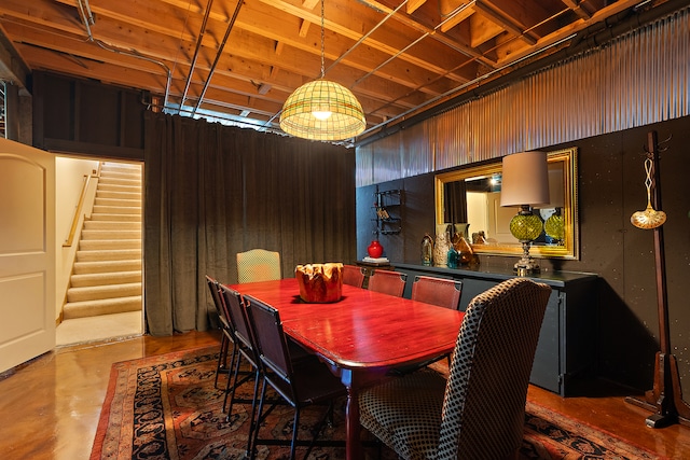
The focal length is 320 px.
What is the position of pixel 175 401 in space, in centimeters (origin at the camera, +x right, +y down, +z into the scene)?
(-119, 121, 229)

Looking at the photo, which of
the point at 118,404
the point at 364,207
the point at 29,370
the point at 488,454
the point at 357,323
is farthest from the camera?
the point at 364,207

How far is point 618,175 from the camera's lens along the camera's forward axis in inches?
94.5

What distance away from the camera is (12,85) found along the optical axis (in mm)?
3145

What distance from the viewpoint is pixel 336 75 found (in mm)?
3443

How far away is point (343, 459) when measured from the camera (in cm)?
168

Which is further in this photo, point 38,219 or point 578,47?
point 38,219

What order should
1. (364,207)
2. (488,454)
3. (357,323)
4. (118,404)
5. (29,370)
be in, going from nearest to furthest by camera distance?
(488,454)
(357,323)
(118,404)
(29,370)
(364,207)

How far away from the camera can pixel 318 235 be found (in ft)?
16.4

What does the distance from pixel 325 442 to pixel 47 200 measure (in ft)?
11.4

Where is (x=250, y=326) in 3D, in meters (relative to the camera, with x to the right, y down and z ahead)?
(-0.49, 0.50, 1.68)

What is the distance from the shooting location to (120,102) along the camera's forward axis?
3.69 meters

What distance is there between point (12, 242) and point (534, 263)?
4.51 metres

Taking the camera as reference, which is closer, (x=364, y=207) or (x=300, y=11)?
(x=300, y=11)

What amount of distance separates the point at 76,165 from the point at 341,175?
15.4 ft

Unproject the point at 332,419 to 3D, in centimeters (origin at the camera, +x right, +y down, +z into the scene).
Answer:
(-8, 117, 200)

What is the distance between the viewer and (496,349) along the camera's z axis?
101 centimetres

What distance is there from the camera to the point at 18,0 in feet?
7.50

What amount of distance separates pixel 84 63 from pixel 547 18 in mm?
4232

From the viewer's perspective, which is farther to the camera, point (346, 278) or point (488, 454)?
point (346, 278)

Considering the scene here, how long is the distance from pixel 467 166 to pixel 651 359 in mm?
2177

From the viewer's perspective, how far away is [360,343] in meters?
1.36

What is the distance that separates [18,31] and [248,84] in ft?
6.17
